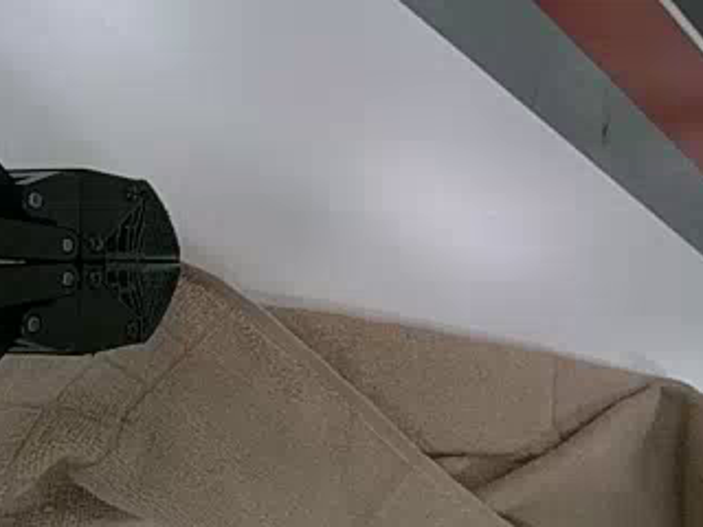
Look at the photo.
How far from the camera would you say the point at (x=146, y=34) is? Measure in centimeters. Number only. 28.0
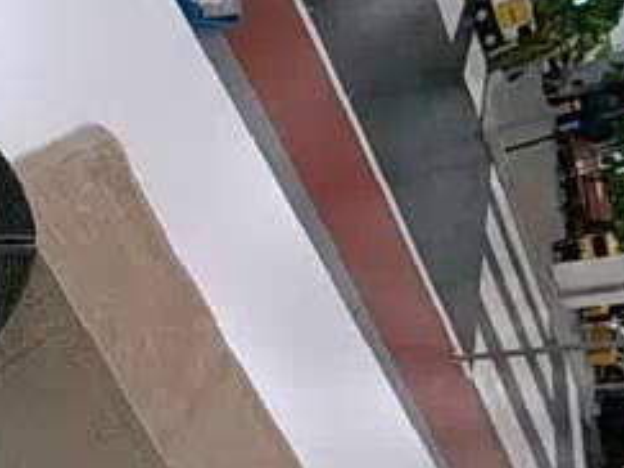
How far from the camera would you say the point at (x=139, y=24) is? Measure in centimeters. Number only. 47.1
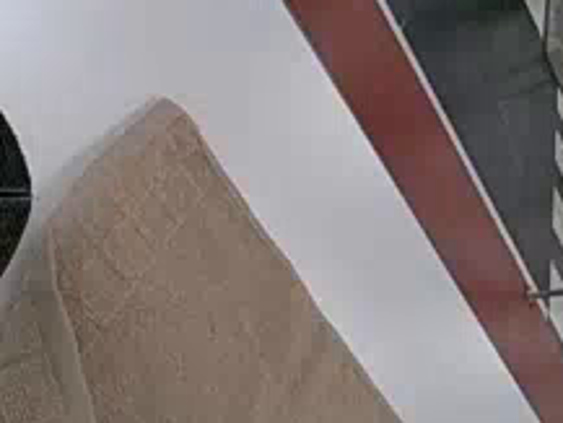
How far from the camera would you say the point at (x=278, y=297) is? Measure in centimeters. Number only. 42.5
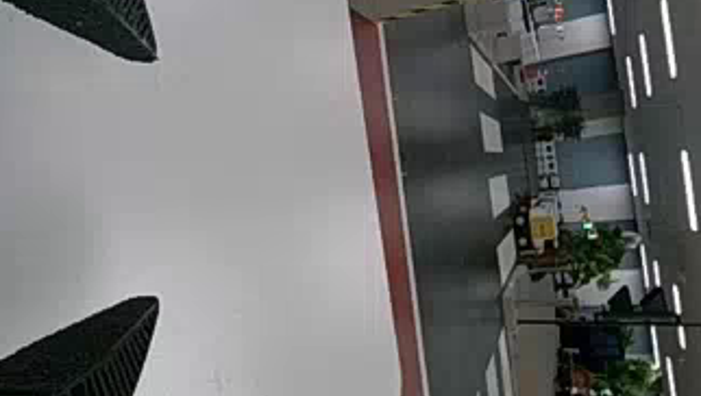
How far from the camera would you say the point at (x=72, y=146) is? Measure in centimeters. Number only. 23.2
